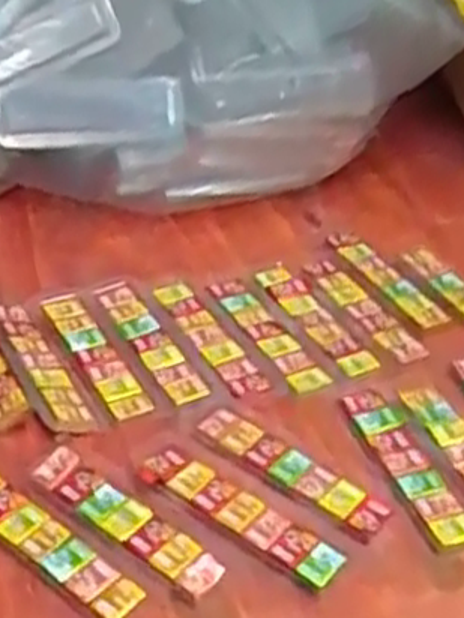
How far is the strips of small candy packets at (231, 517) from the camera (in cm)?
52.5
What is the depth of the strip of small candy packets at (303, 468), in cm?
55.3
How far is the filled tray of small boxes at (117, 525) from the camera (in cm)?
51.7
